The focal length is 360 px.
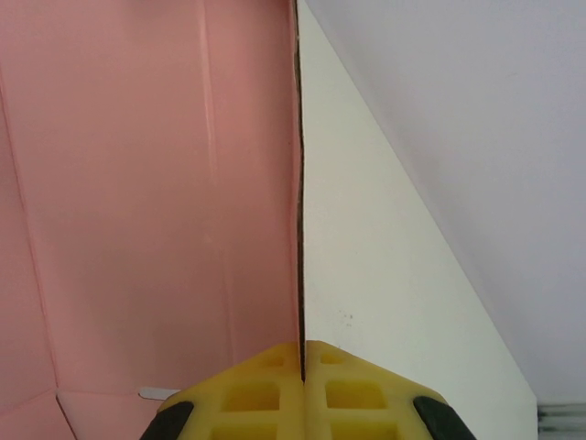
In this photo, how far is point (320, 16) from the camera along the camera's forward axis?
482 mm

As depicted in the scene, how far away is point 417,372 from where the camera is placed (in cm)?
33.6

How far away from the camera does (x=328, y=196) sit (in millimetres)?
338

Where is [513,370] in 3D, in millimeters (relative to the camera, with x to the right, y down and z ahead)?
(307, 213, 499)

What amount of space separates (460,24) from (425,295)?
31.6 centimetres

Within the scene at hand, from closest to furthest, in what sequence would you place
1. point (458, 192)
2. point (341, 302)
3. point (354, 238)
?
point (341, 302), point (354, 238), point (458, 192)

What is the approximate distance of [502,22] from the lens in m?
0.391

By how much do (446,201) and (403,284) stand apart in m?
0.170

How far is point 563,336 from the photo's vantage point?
468 mm

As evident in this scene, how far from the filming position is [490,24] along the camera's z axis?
39.8 cm

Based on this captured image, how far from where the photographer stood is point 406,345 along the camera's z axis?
1.113 feet

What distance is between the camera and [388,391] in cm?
6.6

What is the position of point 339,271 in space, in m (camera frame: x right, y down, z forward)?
(0.038, 0.045, 0.309)

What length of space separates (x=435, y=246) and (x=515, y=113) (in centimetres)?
18.4

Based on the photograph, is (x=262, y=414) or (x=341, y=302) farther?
(x=341, y=302)

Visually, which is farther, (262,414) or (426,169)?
(426,169)

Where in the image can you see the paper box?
(156, 183)
